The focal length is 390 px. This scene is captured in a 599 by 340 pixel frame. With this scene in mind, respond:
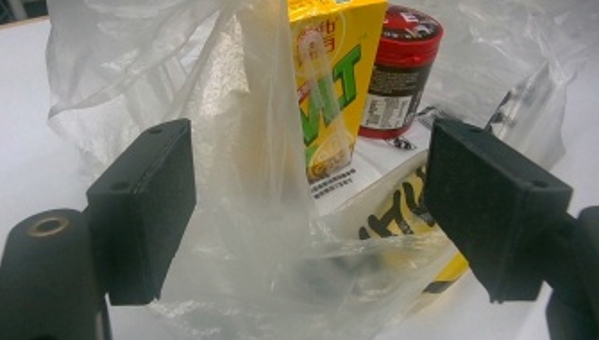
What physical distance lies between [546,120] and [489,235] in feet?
0.640

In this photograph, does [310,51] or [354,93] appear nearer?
[310,51]

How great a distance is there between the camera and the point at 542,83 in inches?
9.41

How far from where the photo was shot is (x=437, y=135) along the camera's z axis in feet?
0.338

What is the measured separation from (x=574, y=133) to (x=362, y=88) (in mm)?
212

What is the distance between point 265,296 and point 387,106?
0.500ft

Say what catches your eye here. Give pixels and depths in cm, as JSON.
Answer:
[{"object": "carton", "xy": [337, 59], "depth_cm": 19.1}]

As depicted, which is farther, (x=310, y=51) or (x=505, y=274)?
(x=310, y=51)

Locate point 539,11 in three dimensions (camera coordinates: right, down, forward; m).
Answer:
(0.170, -0.113, 0.276)

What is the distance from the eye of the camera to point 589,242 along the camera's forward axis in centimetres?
6.7

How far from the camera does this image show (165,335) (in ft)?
0.555

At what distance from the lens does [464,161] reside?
0.301ft

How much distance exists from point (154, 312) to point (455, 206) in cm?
13.8

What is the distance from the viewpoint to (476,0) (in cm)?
29.2

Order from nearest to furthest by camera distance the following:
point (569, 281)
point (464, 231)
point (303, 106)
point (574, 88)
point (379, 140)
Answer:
point (569, 281) < point (464, 231) < point (303, 106) < point (379, 140) < point (574, 88)

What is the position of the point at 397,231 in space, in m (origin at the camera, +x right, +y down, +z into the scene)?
(0.044, 0.028, 0.177)

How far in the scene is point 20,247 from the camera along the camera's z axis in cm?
6.2

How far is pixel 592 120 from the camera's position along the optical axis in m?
0.336
